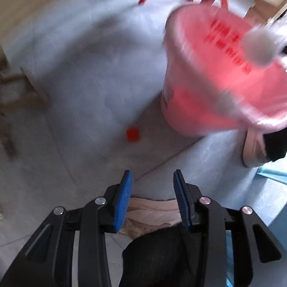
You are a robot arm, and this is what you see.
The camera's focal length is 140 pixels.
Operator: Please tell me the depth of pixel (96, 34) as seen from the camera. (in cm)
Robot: about 41.9cm
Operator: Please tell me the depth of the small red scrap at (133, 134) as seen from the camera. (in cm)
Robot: about 37.0cm
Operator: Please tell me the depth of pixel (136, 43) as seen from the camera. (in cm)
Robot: about 41.3cm
